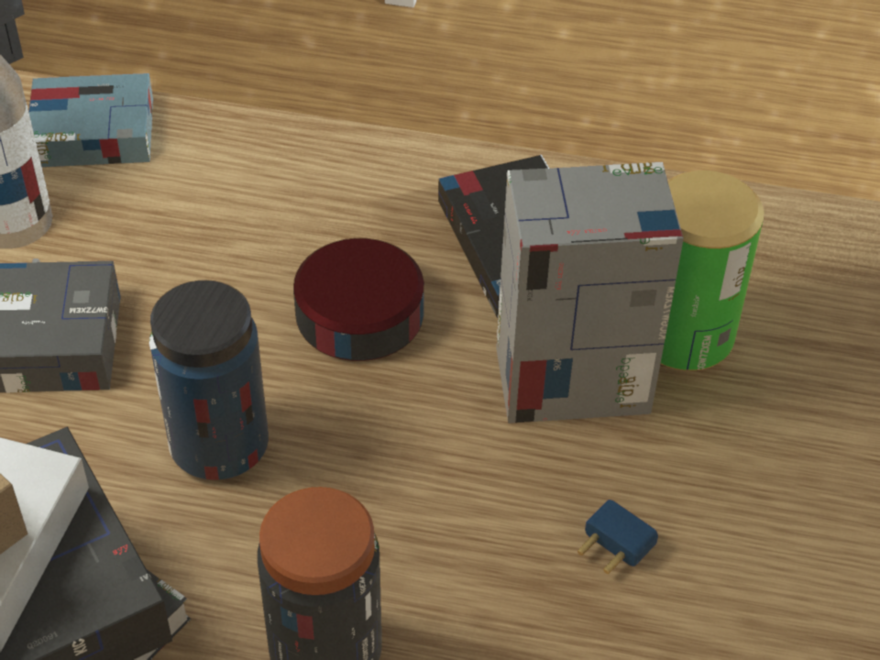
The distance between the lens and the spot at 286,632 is 82.7cm.
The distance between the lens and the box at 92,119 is 114.5cm.
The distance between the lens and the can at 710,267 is 95.4cm.
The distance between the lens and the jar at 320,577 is 78.7cm.
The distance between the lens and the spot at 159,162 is 115.4cm.
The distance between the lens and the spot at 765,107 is 244.0cm.
